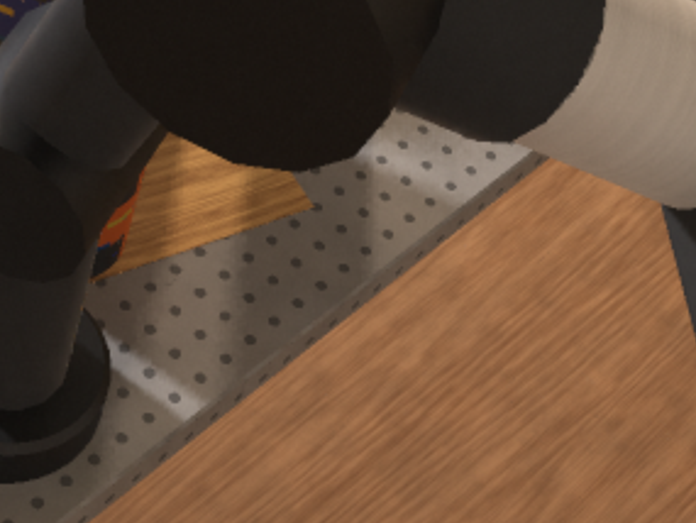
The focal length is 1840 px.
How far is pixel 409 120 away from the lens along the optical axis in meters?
1.06

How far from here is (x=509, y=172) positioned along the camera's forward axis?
1058mm

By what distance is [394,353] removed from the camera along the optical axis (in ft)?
5.94

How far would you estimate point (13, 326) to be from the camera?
786 mm

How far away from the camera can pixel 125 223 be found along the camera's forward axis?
3.002 ft
